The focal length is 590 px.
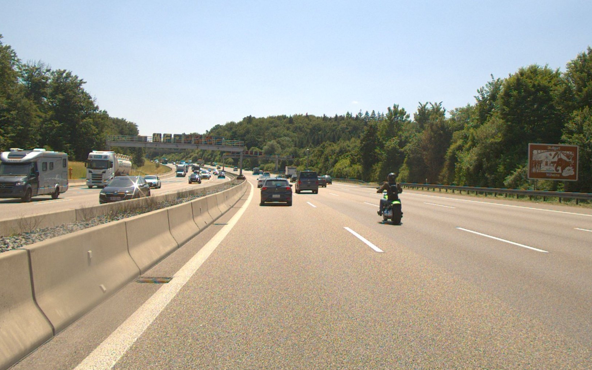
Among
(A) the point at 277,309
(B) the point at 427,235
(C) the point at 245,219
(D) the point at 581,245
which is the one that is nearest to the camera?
(A) the point at 277,309

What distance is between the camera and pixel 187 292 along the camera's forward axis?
25.7 feet

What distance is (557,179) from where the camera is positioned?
153ft

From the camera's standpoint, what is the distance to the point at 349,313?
21.7ft

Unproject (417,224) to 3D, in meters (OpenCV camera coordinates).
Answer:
(3.89, 1.21, 18.98)

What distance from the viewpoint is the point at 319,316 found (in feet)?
21.3

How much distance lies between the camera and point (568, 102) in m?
51.5

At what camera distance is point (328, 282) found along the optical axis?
857cm

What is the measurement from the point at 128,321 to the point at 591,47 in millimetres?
55016

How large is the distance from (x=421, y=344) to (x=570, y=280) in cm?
441

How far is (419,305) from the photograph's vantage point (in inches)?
279

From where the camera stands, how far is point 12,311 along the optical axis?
508 centimetres

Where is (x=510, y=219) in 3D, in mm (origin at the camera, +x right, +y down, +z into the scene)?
(7672, 1181, 21147)

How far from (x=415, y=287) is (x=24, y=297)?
5044 millimetres

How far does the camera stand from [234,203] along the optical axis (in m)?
30.6

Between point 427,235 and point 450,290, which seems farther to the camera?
point 427,235

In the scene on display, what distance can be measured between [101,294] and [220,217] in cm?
1417

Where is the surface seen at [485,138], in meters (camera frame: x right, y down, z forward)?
(19.36, -4.51, 60.31)

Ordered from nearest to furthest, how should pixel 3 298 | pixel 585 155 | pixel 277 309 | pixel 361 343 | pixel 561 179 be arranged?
pixel 3 298
pixel 361 343
pixel 277 309
pixel 585 155
pixel 561 179

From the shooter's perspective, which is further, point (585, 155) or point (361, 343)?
point (585, 155)

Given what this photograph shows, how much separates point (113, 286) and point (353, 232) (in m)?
9.53

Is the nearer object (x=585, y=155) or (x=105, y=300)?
(x=105, y=300)

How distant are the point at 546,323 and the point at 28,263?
519 centimetres
